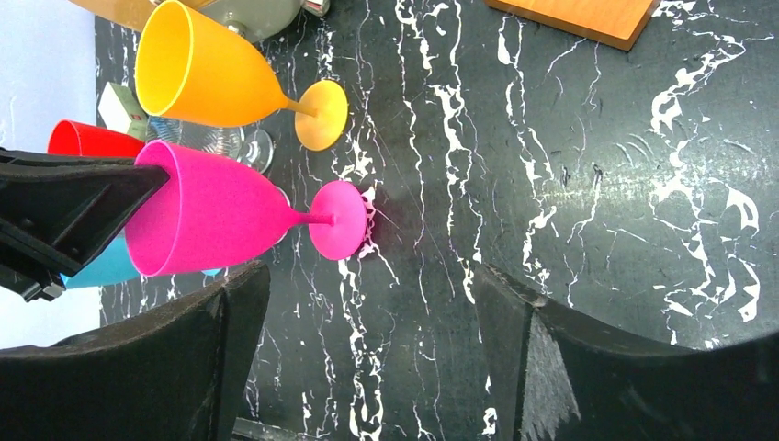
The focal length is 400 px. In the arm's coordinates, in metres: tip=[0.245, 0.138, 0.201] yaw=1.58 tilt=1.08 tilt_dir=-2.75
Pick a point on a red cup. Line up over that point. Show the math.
Red cup: at (90, 144)
Spot straight below the gripper: (520, 263)
Gap right in the picture ≈ -0.346 m
Gap up in the picture ≈ 0.114 m
Picture right, in the arm's axes = (cos(yaw), sin(yaw)) = (cos(1.58), sin(1.58)) = (-0.009, 1.000)
Picture up, in the arm's axes = (-sin(yaw), cos(yaw)) = (-1.000, -0.009)
Move = gap right × picture right + gap up × picture up = -0.346 × (-0.009, 1.000) + 0.114 × (-1.000, -0.009) = (-0.111, -0.347) m
Goal = tip + move = (0.245, 0.138) + (-0.111, -0.347) = (0.134, -0.209) m
Distance to move = √((-0.111)² + (-0.347)²) = 0.364 m
Lined up before the move (within 0.02 m)? 0.364 ≥ 0.02, so no
